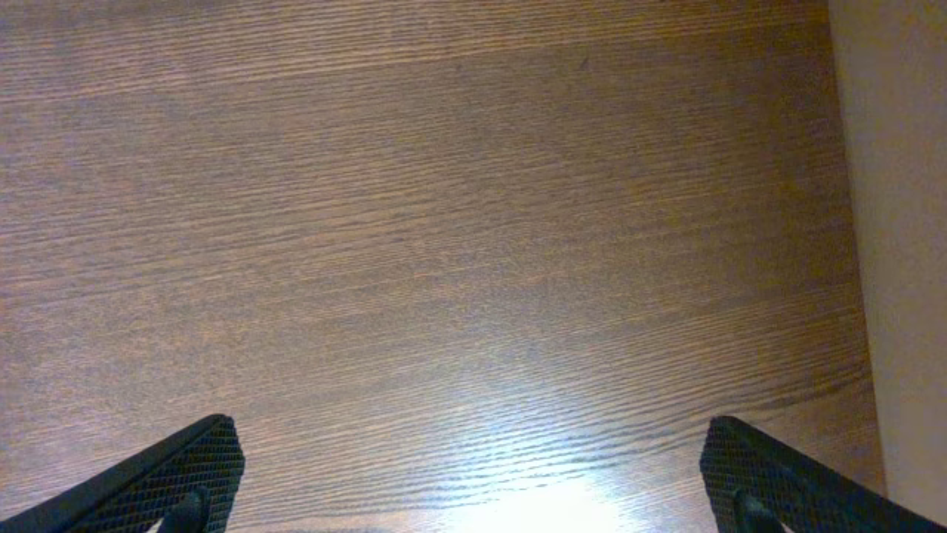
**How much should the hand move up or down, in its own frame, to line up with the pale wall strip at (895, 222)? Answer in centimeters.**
down: 3.7 cm

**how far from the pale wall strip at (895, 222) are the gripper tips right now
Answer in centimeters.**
37.5 cm

